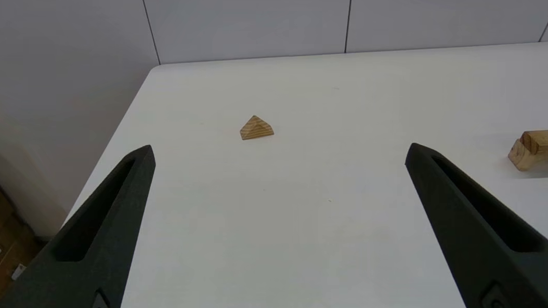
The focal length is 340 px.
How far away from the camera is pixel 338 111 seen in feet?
1.81

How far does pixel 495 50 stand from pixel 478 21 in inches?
2.79

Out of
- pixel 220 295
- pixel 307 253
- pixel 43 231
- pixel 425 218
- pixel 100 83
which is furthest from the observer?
pixel 43 231

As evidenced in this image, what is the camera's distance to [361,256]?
33.9cm

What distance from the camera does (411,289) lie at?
0.31 metres

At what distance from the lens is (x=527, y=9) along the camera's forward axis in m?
0.69

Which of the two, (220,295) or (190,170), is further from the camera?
(190,170)

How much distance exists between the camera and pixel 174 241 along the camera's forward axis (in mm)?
356

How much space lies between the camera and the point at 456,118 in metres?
0.53

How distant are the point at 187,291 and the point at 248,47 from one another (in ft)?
1.76

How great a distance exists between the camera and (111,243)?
8.0 centimetres

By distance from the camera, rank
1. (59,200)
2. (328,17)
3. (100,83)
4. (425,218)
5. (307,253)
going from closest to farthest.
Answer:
(307,253)
(425,218)
(328,17)
(100,83)
(59,200)

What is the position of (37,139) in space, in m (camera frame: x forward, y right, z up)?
(0.845, -0.616, 0.037)

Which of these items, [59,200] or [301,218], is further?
[59,200]

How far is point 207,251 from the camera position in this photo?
1.135ft

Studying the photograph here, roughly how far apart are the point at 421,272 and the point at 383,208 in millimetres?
86

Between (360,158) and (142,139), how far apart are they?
321 mm

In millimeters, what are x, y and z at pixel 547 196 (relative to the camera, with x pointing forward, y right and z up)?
(397, 317, -49)

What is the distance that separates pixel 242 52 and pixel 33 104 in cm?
52.0

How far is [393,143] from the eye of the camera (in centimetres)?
48.3

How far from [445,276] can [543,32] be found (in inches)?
26.74

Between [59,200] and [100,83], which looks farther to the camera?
[59,200]

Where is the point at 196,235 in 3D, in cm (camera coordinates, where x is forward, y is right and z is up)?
(36.2, -8.5, -9.0)
